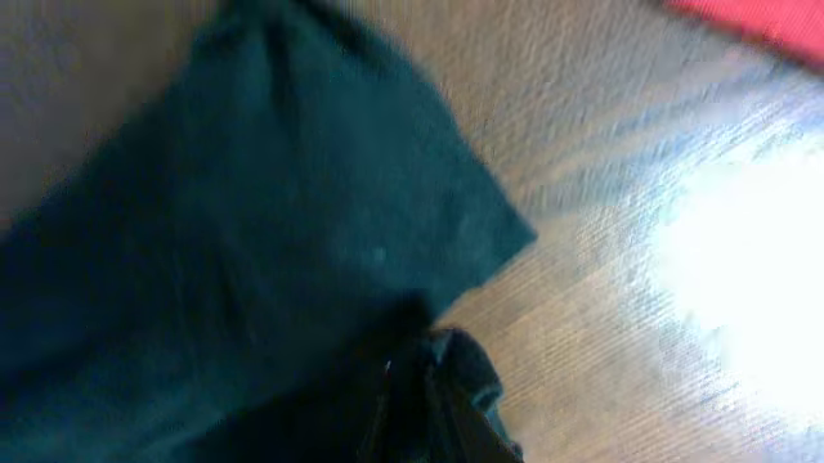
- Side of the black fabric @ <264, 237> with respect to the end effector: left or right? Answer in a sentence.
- To line up with the black fabric @ <264, 237>, the gripper must shift left.
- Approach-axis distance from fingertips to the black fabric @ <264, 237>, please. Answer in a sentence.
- The approach-axis offset between the TCP and the black fabric @ <264, 237> is 0.053 m.
